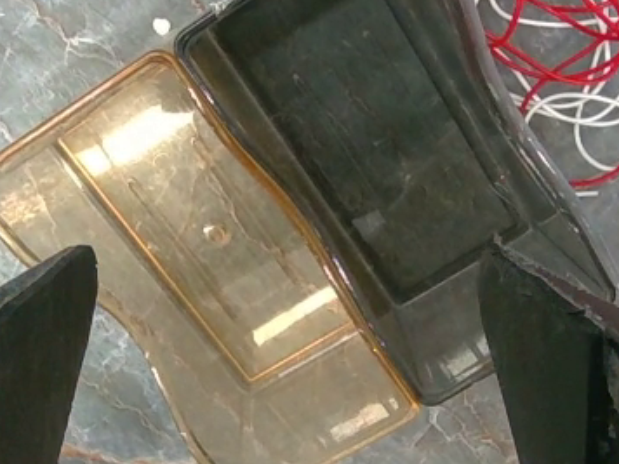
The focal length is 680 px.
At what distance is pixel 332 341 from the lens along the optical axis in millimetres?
313

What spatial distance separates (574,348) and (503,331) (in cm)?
3.5

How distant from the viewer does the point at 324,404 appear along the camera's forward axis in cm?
28.7

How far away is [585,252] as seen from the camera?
24.3 centimetres

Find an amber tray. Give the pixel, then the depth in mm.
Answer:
(185, 258), 293 mm

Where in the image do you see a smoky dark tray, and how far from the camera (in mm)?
(385, 134), 279 mm

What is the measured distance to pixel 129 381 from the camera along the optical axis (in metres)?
0.316

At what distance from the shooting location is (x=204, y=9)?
0.254 meters

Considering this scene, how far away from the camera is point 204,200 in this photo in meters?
0.284

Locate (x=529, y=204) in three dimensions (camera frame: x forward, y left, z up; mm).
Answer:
(293, -94, 12)

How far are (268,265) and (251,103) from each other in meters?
0.072

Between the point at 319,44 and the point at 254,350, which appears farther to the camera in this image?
the point at 254,350

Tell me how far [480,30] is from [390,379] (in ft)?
0.409

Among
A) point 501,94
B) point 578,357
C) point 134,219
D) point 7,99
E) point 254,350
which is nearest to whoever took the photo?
point 578,357

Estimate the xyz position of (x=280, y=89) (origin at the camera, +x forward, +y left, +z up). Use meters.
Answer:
(0.268, 0.012, 0.057)

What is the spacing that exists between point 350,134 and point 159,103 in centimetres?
7.8

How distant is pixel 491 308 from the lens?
146mm

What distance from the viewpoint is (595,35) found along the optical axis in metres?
0.263

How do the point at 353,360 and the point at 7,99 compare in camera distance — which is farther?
the point at 353,360
